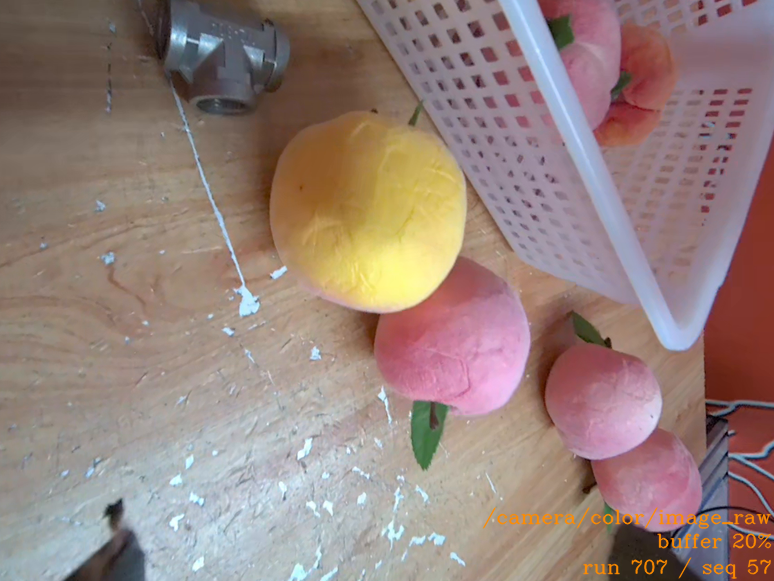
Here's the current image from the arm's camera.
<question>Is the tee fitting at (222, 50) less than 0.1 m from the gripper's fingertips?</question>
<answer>no</answer>
